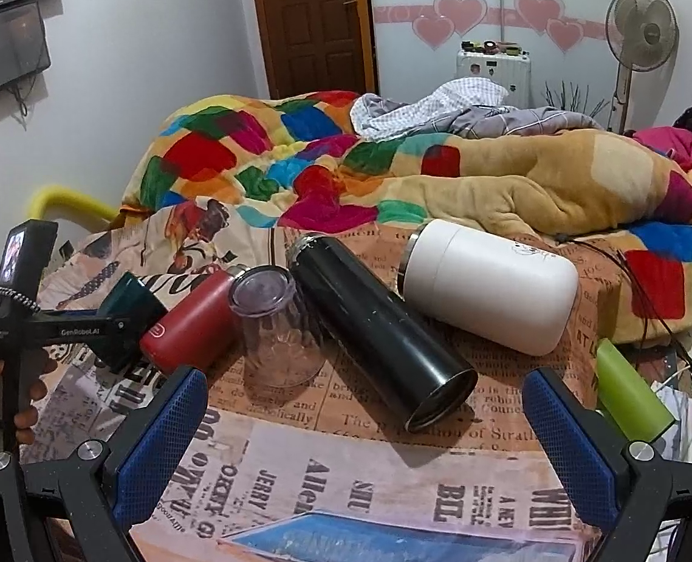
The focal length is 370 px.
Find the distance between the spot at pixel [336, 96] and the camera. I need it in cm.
105.7 cm

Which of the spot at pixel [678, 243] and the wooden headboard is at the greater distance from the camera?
I can't tell, because I don't see any wooden headboard.

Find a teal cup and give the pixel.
[127, 299]

